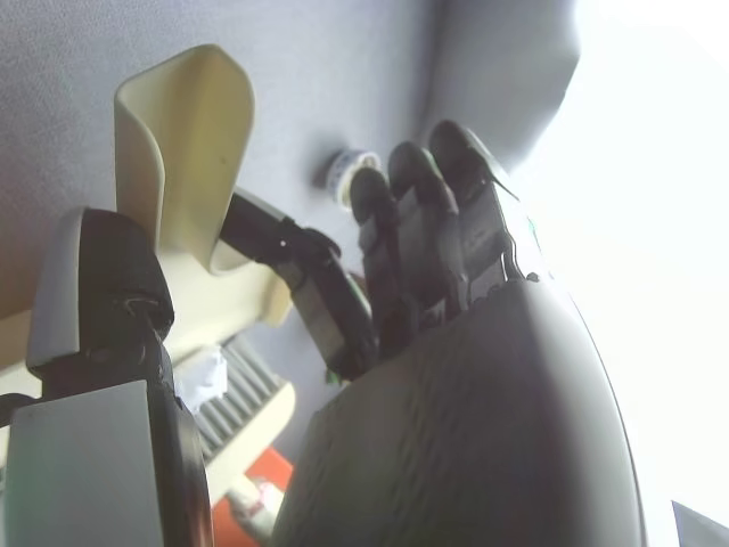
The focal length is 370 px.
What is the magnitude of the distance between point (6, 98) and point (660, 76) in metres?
0.344

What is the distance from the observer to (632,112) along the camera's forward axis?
276mm

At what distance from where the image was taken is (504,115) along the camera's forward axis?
0.275 m

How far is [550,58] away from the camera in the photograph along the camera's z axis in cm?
23.1

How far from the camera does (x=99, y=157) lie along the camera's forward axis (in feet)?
0.415

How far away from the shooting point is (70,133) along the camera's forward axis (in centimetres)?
11.5

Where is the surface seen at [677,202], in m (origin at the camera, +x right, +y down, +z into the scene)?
(0.238, -0.074, 0.308)

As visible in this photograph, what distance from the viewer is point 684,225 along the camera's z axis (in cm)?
31.7

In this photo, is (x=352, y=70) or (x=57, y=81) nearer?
(x=57, y=81)

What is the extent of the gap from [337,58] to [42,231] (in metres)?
0.155

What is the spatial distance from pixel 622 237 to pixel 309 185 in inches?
11.50

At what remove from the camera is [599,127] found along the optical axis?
0.292 metres

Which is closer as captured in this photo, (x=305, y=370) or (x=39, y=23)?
(x=39, y=23)

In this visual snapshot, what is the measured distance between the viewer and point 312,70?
18.7cm

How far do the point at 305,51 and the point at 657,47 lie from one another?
0.232 meters

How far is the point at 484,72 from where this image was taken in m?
0.263

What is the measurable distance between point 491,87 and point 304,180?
152 millimetres

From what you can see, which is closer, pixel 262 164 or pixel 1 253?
pixel 1 253

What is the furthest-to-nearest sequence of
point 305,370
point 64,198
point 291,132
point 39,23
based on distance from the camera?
point 305,370 → point 291,132 → point 64,198 → point 39,23

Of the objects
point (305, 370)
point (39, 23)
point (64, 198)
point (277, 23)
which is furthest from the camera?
point (305, 370)

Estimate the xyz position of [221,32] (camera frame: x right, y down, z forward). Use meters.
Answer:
(-0.063, -0.097, 0.138)

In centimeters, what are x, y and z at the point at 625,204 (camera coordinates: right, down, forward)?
(20.7, -7.6, 32.8)

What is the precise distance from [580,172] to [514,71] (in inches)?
4.72
